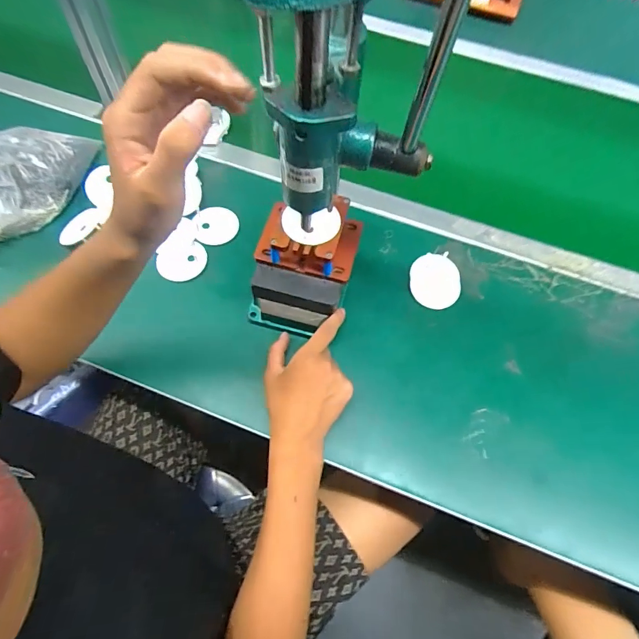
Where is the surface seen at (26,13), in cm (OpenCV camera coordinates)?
(-58.8, -61.5, 82.0)

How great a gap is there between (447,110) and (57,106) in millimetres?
626

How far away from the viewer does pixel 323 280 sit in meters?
0.467

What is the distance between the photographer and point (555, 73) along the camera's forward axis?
748 mm

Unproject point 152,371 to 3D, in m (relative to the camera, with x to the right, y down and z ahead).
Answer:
(-0.198, 0.062, 0.484)

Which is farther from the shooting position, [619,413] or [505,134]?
[505,134]

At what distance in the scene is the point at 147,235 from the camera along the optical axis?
0.277m

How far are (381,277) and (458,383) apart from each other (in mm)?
170

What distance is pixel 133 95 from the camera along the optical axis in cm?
23.3

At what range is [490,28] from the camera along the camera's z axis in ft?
2.753

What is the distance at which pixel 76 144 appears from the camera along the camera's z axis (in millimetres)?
589

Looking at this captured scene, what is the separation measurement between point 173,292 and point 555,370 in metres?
0.487

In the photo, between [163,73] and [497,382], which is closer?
[163,73]

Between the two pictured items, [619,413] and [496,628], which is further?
[496,628]

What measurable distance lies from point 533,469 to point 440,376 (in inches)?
5.52

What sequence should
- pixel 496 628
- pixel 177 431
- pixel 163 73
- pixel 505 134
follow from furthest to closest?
pixel 496 628, pixel 505 134, pixel 177 431, pixel 163 73

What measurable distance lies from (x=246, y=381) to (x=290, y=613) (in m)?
0.229

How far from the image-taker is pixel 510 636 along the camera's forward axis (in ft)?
3.285

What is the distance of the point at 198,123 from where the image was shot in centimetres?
23.2

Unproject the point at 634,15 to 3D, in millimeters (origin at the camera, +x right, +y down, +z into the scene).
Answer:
(641, -617, 829)

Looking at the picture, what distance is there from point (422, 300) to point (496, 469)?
21.6 cm

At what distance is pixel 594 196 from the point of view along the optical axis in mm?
678

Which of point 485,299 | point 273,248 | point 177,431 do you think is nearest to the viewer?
point 273,248
